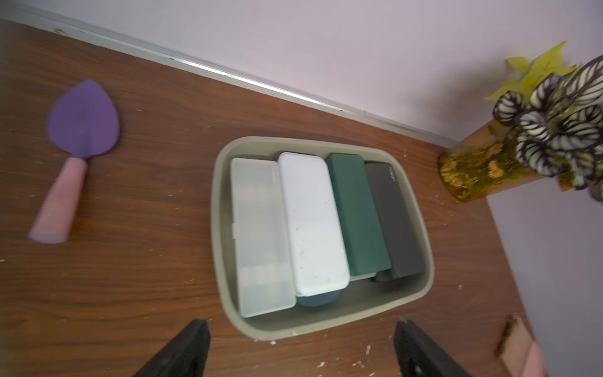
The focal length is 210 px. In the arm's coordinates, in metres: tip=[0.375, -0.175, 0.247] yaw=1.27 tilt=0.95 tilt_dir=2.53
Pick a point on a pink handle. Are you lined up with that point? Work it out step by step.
Pink handle: at (51, 228)
Going straight down, the gripper lands at: (241, 308)
Gap right in the picture ≈ -0.202 m
Gap up in the picture ≈ 0.074 m
Picture right, in the arm's axes = (cos(yaw), sin(yaw)) = (cos(1.27), sin(1.27)) = (0.296, 0.955)
Picture up, in the arm's axes = (-sin(yaw), cos(yaw)) = (-0.955, 0.296)
Move = gap right * picture right + gap up * picture up = -0.202 * (0.296, 0.955) + 0.074 * (-0.955, 0.296) = (-0.130, -0.171) m
Goal = tip + move = (0.375, -0.175) + (-0.130, -0.171) = (0.245, -0.346) m
Length of the move = sqrt((-0.130)^2 + (-0.171)^2) = 0.215 m
Lined up (within 0.02 m)? 0.215 >= 0.02, so no
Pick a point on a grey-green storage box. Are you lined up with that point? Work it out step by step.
Grey-green storage box: at (367, 297)
Going straight down, the gripper lands at: (241, 308)
Gap right in the picture ≈ 0.208 m
Gap up in the picture ≈ 0.011 m
Picture right, in the arm's axes = (cos(yaw), sin(yaw)) = (cos(1.27), sin(1.27)) = (0.296, 0.955)
Picture up, in the arm's axes = (-sin(yaw), cos(yaw)) = (-0.955, 0.296)
Move = gap right * picture right + gap up * picture up = 0.208 * (0.296, 0.955) + 0.011 * (-0.955, 0.296) = (0.051, 0.202) m
Goal = tip + move = (0.375, -0.175) + (0.051, 0.202) = (0.426, 0.027) m
Length of the move = sqrt(0.051^2 + 0.202^2) = 0.208 m
Lined up (within 0.02 m)? 0.208 >= 0.02, so no
